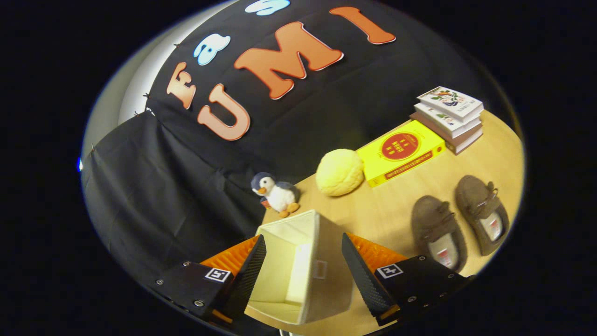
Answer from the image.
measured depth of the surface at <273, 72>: 461 mm
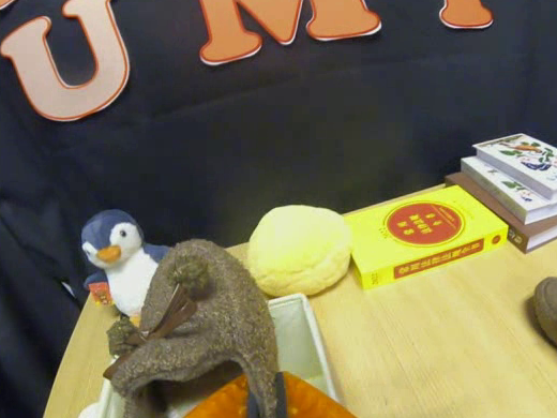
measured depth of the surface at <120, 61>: 595 mm
